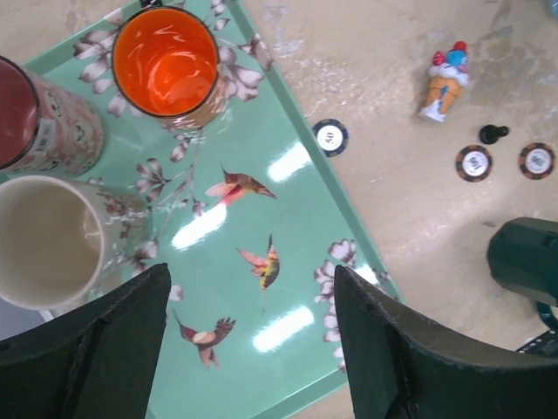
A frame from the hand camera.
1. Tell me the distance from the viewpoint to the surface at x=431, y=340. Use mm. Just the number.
78
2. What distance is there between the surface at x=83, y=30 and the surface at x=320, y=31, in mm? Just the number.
241
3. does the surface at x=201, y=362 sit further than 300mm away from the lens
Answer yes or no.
yes
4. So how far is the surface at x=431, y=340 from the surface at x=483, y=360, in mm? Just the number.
16
